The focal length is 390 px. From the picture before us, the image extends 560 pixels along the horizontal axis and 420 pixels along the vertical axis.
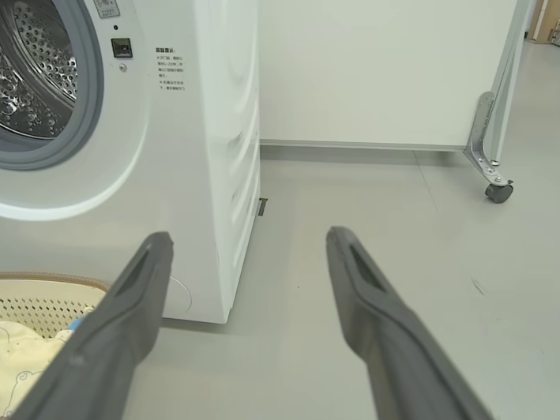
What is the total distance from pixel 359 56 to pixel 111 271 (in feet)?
2.572

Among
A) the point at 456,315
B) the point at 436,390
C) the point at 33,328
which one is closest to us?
the point at 436,390

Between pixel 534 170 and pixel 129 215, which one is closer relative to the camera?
pixel 129 215

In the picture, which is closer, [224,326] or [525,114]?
[224,326]

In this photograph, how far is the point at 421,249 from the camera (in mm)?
863

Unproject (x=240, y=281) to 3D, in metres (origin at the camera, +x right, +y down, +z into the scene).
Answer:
(-0.078, 0.139, 0.769)

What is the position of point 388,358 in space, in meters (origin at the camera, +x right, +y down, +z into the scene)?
(0.021, 0.028, 0.078)

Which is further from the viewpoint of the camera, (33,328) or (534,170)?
(534,170)

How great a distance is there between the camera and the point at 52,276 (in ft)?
1.865

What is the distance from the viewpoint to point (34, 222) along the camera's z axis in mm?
552

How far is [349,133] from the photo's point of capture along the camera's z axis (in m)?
1.121

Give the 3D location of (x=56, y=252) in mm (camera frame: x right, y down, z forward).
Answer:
(-345, 66, 584)

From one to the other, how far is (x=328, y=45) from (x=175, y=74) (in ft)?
2.228

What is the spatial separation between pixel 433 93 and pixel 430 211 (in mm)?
318

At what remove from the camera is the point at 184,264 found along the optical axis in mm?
570

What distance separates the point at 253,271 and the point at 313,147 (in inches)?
19.87

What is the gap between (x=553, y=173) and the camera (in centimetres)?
114.3

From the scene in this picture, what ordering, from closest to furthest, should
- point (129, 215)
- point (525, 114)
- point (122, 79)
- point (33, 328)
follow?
1. point (122, 79)
2. point (129, 215)
3. point (33, 328)
4. point (525, 114)

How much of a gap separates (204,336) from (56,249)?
0.274 metres

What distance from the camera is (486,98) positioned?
1051 millimetres

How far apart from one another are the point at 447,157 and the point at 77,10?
3.636 feet

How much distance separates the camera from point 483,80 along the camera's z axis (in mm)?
1028

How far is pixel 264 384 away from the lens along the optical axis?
23.50 inches
